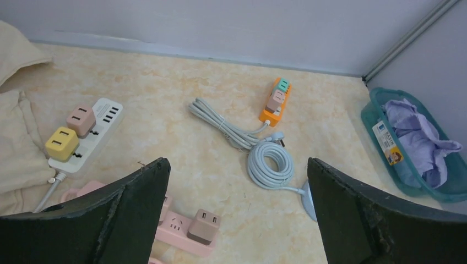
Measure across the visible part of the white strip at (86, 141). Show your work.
Actual size ≈ 15.8 cm
Opposite edges: (62, 171), (119, 103)
Size in pixels = √((119 − 62)² + (171 − 103)²) = 89 px
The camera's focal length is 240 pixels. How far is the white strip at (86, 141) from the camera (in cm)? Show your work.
Depth = focal length × actual size / size in pixels = 240 × 15.8 / 89 = 42.6 cm
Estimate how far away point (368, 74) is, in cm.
95.3
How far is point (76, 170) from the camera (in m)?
0.383
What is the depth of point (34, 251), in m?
0.054
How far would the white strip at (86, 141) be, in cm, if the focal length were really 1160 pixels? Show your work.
Depth = focal length × actual size / size in pixels = 1160 × 15.8 / 89 = 205.9 cm
